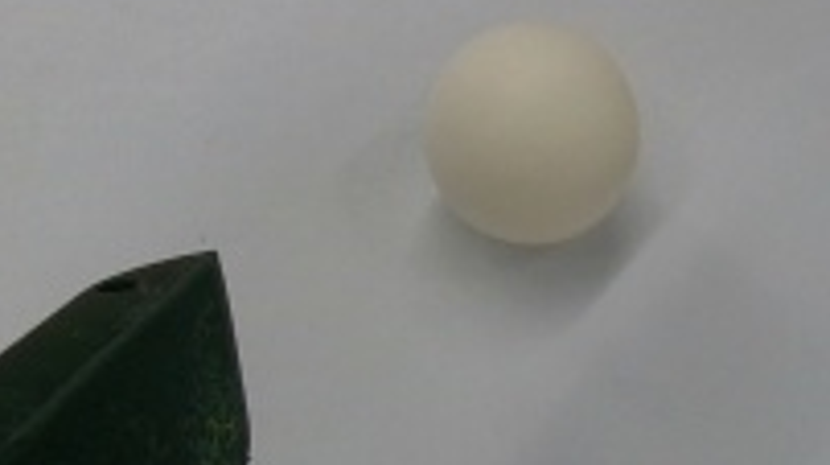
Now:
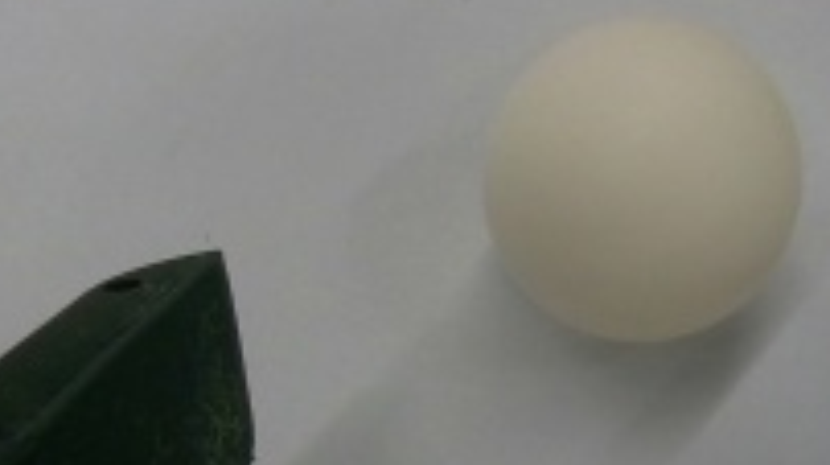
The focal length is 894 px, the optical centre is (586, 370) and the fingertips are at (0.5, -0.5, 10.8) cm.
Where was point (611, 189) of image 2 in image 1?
[508, 134]
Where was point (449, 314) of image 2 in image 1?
[410, 251]
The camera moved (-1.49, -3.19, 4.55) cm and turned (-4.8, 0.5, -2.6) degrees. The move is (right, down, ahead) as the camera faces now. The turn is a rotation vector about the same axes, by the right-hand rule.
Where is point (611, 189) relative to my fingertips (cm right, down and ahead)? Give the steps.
In image 1: (508, 134)
Lens distortion: small
With the camera's turn undone = (508, 134) rotated by (4.8, -0.5, 2.6) degrees = (511, 48)
Disparity in y = 48 − 189 = -141 px
Pixels from centre = 48 − 370 = -322 px
Depth = (focal length × move down − pixels from centre × move ahead) / disparity = (894 × (-3.19) − (-322) × 4.55) / (-141) = (-2851.86 − (-1465.1)) / (-141) = -1386.76 / (-141) = 9.8 cm
Right of the camera = (x − centre x) × depth / focal length = (611 − 586) × 9.8 / 894 = 0.3 cm
Down from the camera = (y − centre y) × depth / focal length = (189 − 370) × 9.8 / 894 = -2.0 cm
From the fingertips = (right, down, depth) − fingertips = (0.3, -2.0, 9.8) − (0.5, -0.5, 10.8) = (-0.2, -1.5, -1.0) cm
Between the fingers? maybe
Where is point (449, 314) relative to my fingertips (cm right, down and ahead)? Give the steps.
In image 1: (410, 251)
Lens distortion: small
With the camera's turn undone = (410, 251) rotated by (4.8, -0.5, 2.6) degrees = (407, 165)
Disparity in y = 165 − 314 = -149 px
Pixels from centre = 165 − 370 = -205 px
Depth = (focal length × move down − pixels from centre × move ahead) / disparity = (894 × (-3.19) − (-205) × 4.55) / (-149) = (-2851.86 − (-932.75)) / (-149) = -1919.11 / (-149) = 12.9 cm
Right of the camera = (x − centre x) × depth / focal length = (449 − 586) × 12.9 / 894 = -2.0 cm
Down from the camera = (y − centre y) × depth / focal length = (314 − 370) × 12.9 / 894 = -0.8 cm
From the fingertips = (right, down, depth) − fingertips = (-2.0, -0.8, 12.9) − (0.5, -0.5, 10.8) = (-2.5, -0.3, 2.1) cm
Between the fingers? no
